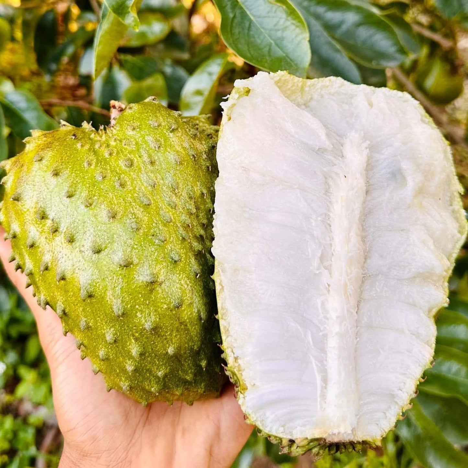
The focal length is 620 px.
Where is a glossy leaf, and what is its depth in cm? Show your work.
Location: (107, 39)
Edges: (96, 77), (112, 13)
Size in the image = sqrt((112 - 96)**2 + (77 - 13)**2) = 66 px
Real size ~ 4.5 cm
Depth = focal length * real size / size in the image = 620 * 4.5 / 66 = 42.3 cm
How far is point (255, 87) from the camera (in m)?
0.38
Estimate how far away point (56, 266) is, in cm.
37.7
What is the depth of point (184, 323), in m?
0.38
